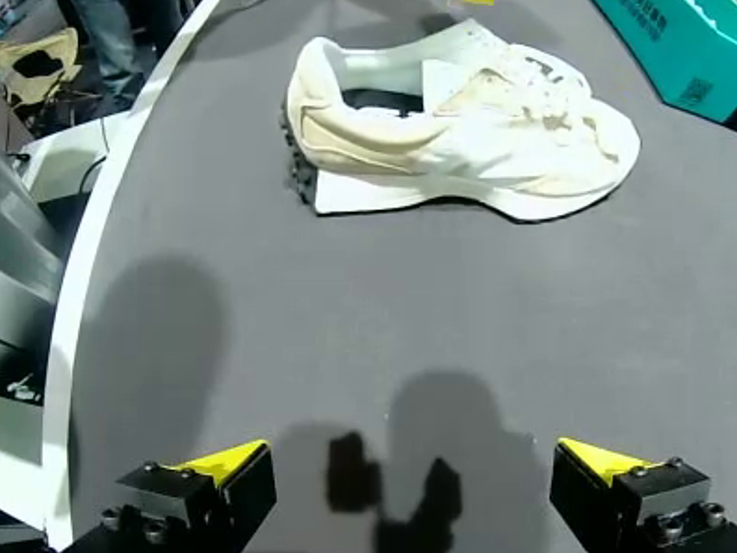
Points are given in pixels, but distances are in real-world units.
Query: Please compute the straight-line distance between the point at column 390, row 125 and the point at column 231, row 240.
Result: It's about 15.0 cm.
Query: Along the viewing direction, how far away is the point at column 697, row 132?
Result: Approximately 35.3 cm.
Query: Say how far the point at column 531, row 422 is from the point at column 416, row 483.
Result: 8.6 cm
Query: How far back from the lens is the point at column 227, row 331?
Result: About 26.2 cm.
